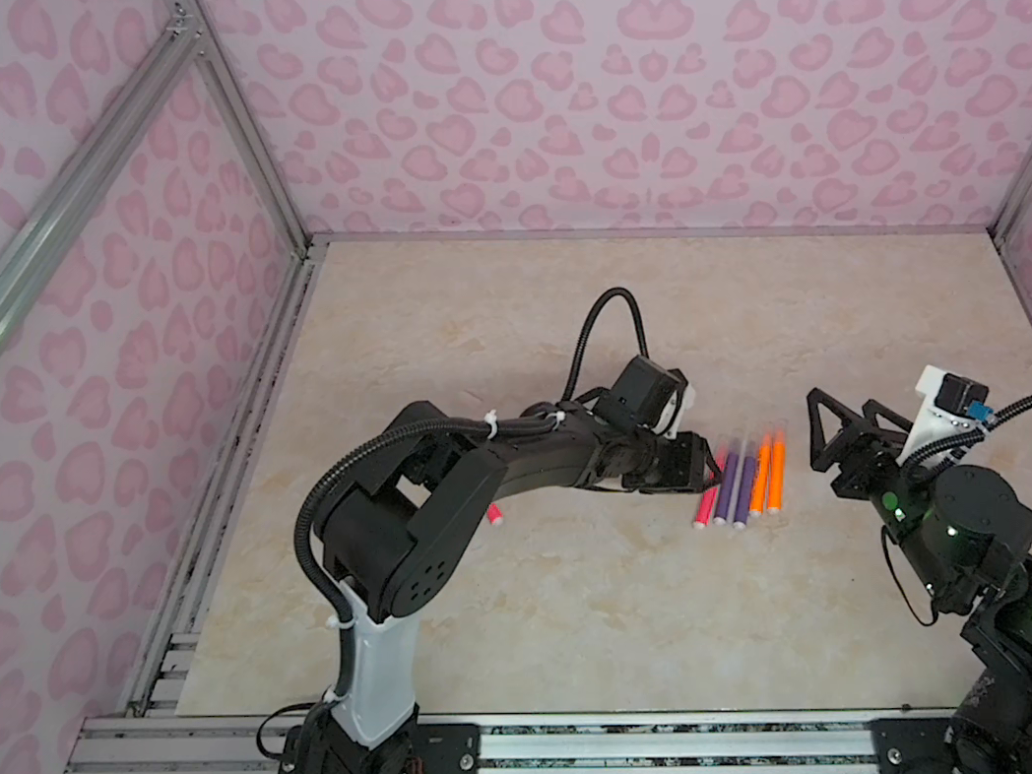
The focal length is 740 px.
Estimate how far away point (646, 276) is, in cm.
117.9
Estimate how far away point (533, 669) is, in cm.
81.5
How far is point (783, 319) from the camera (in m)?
1.12
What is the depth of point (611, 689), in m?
0.81
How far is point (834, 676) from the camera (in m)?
0.81
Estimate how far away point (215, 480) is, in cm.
101.0
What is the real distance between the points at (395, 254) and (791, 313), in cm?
64.8
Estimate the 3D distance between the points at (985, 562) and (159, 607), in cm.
92.2
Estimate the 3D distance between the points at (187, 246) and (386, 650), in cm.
66.2
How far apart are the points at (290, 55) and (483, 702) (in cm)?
85.6
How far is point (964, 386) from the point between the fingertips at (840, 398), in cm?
14.3
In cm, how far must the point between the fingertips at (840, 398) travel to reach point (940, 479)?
18.7
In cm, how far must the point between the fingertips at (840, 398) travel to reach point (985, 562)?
22.0
